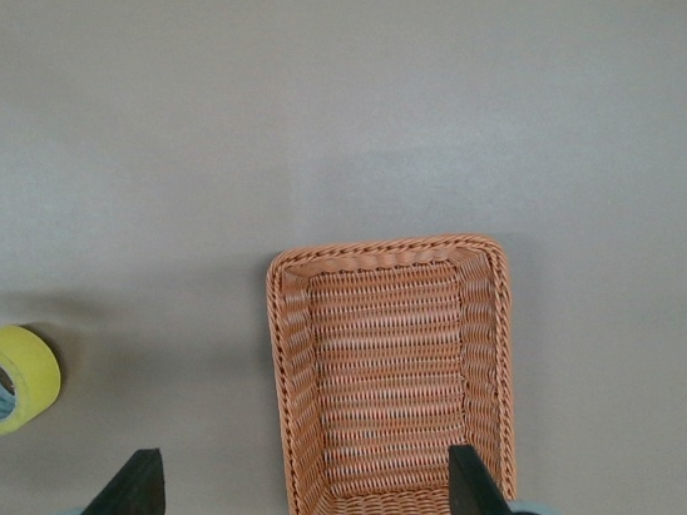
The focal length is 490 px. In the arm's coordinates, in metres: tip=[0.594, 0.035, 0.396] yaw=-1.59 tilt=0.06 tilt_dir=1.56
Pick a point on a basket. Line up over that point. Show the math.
Basket: at (390, 330)
Where the gripper would land: (346, 291)
Offset right in the image ≈ 0.049 m
Offset up in the image ≈ -0.045 m
Image right, in the arm's axes = (cos(yaw), sin(yaw)) = (cos(-1.59), sin(-1.59)) = (-0.019, -1.000)
Image up, in the arm's axes = (-sin(yaw), cos(yaw)) = (1.000, -0.019)
Move = offset right × image right + offset up × image up = 0.049 × (-0.019, -1.000) + (-0.045) × (1.000, -0.019) = (-0.046, -0.048) m
Goal = tip + move = (0.594, 0.035) + (-0.046, -0.048) = (0.548, -0.013) m
Distance to move = √((-0.046)² + (-0.048)²) = 0.066 m
Lined up to begin with (within 0.02 m)? 0.066 ≥ 0.02, so no
